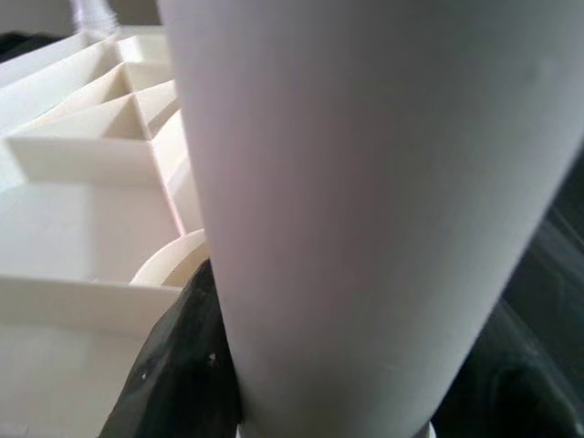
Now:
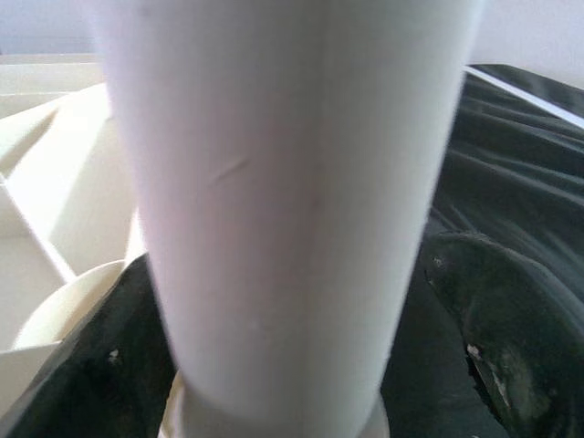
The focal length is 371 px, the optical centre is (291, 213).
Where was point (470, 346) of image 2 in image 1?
on the gripper
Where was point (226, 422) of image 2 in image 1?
out of view
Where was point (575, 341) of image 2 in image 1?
out of view
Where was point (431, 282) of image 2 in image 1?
on the gripper
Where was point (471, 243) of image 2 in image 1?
on the gripper
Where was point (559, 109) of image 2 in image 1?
out of view
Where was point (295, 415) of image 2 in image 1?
out of view
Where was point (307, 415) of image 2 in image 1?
out of view
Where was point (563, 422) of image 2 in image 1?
on the gripper
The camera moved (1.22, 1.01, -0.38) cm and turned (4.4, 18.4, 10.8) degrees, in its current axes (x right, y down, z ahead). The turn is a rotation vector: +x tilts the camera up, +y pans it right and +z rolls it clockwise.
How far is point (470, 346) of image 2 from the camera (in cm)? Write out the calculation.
In image 1: it moves with the camera, so can't triangulate
Estimated depth ≈ 7.4 cm
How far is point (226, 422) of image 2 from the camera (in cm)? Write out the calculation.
In image 1: out of view, so can't triangulate
Estimated depth ≈ 6.6 cm
